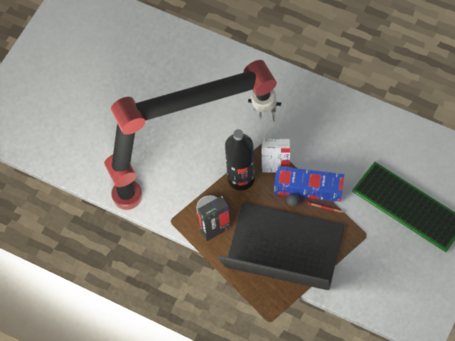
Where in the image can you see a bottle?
[239,160]

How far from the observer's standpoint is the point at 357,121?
3967 mm

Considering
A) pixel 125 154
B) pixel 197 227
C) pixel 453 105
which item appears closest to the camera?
pixel 125 154

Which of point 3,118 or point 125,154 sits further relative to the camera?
point 3,118

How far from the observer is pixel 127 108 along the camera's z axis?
11.195 feet

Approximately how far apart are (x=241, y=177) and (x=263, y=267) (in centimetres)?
37.4

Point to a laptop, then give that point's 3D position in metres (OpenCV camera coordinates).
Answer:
(284, 246), at (0.180, 0.241, 3.761)

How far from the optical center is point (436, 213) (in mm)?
3790

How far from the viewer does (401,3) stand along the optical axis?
498.8 centimetres

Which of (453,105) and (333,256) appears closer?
(333,256)

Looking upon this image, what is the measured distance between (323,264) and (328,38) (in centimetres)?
146.6

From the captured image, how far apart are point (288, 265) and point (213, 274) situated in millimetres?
795

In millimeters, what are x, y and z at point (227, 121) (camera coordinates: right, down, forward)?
(1, -165, 3985)

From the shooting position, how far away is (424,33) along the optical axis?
193.72 inches

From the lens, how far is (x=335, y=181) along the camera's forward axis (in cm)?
379.6

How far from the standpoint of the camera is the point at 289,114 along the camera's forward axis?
157.02 inches

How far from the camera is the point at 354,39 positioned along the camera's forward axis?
491.9 cm

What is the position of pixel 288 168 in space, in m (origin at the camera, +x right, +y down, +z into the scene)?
(0.195, -0.006, 3.823)

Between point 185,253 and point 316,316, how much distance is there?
55.0 cm
